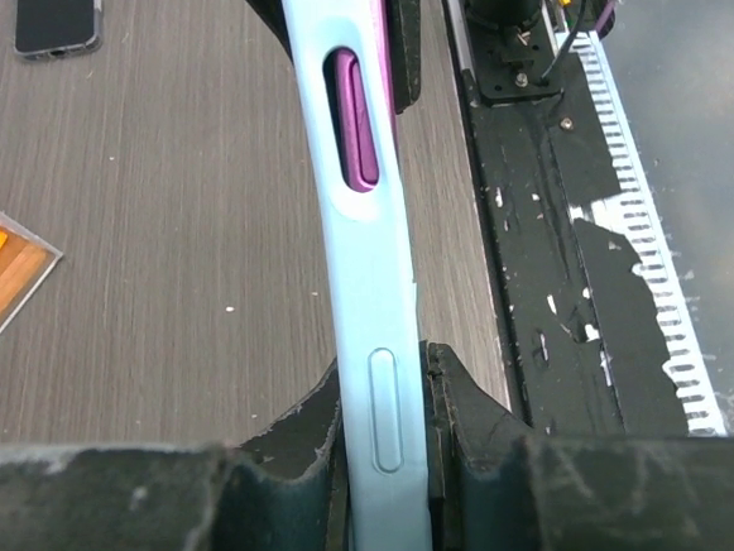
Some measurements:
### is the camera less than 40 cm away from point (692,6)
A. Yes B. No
B

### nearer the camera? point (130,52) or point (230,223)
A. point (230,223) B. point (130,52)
A

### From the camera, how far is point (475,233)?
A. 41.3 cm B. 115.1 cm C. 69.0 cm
A

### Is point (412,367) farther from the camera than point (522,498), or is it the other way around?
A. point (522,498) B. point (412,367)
B

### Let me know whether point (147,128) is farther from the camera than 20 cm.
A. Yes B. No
A

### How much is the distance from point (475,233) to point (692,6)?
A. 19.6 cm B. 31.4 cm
B

